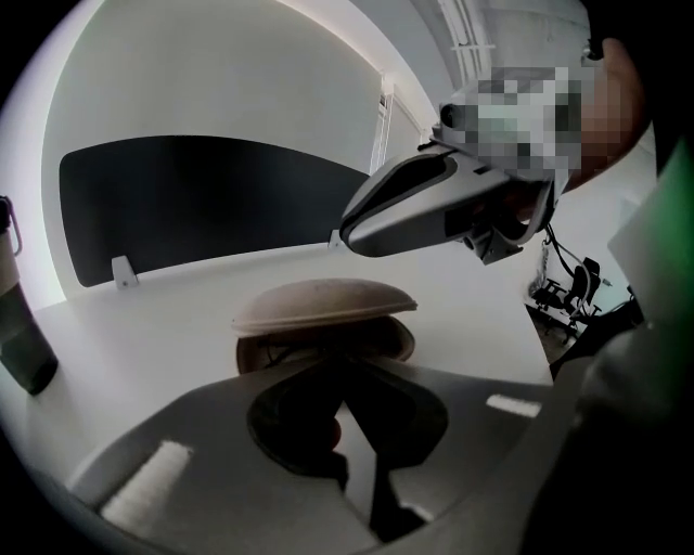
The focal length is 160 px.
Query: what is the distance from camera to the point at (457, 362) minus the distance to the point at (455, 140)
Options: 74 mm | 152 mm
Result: 74 mm
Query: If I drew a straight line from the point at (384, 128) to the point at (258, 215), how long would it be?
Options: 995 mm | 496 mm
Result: 995 mm
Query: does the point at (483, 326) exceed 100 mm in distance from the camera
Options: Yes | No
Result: Yes
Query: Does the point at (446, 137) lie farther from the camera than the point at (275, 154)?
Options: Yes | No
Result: No
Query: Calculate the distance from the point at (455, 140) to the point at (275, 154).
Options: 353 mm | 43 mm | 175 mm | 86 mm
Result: 353 mm
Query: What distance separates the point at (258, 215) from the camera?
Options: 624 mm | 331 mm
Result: 331 mm
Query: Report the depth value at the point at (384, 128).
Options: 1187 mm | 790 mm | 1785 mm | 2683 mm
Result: 790 mm
